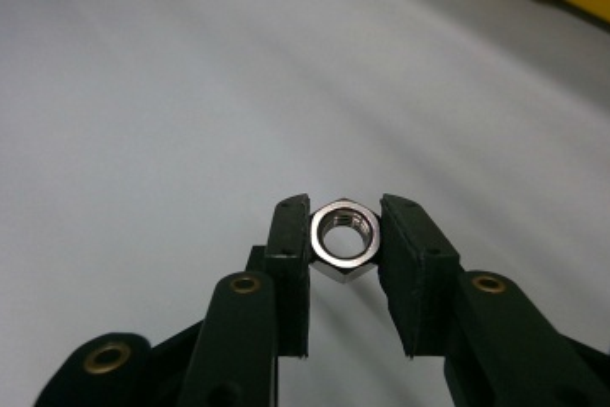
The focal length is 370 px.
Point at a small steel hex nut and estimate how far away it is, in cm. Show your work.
Pixel: (343, 212)
Opposite edges: (345, 199), (345, 282)
Span in the image = 282 - 199 = 83 px
Actual span: about 2.1 cm
Distance = focal length * actual span / span in the image = 370 * 2.1 / 83 = 9.4 cm
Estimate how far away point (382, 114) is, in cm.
17.1
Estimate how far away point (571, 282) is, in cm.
12.9
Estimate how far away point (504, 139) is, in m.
0.160
